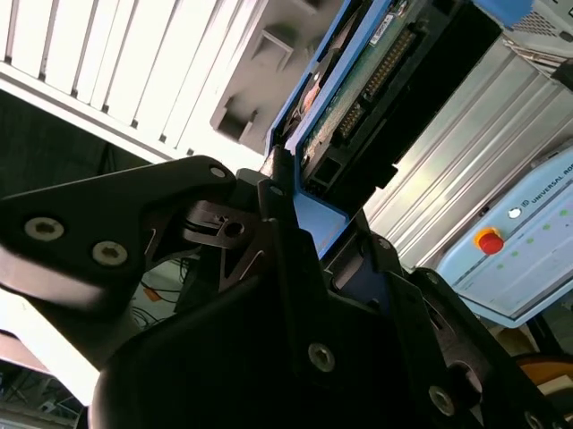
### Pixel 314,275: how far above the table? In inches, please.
15.0 in.

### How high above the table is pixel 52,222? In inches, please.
15.3 in.

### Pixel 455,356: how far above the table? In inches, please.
15.0 in.

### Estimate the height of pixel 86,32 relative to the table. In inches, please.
0.0 in.

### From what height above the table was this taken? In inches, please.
17.6 in.

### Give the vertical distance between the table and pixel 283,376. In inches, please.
16.1 in.

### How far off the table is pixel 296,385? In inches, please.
16.1 in.

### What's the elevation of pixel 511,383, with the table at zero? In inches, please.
15.4 in.

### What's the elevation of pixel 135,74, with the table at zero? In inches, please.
0.0 in.

